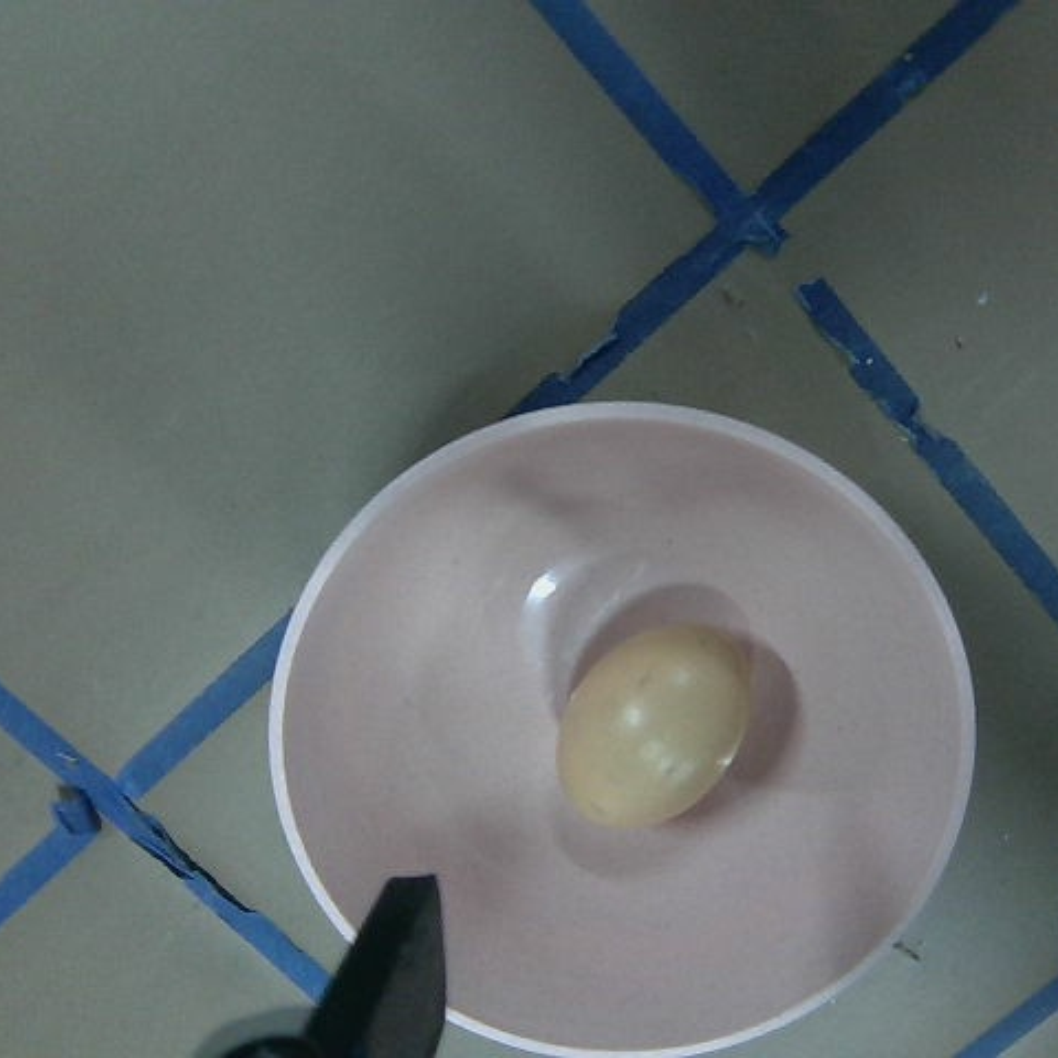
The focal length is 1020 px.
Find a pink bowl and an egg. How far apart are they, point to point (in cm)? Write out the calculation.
Pink bowl: at (560, 530), depth ≈ 26.3 cm
Egg: at (653, 726), depth ≈ 24.5 cm
Gap in the image plane ≈ 5.3 cm
Depth gap = 26.3 - 24.5 = 1.8 cm
Total distance = sqrt(gap in the image plane^2 + depth gap^2) = sqrt(5.3^2 + 1.8^2) = 5.6 cm
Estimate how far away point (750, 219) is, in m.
0.257
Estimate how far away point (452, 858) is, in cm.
25.4
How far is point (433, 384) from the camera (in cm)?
26.2
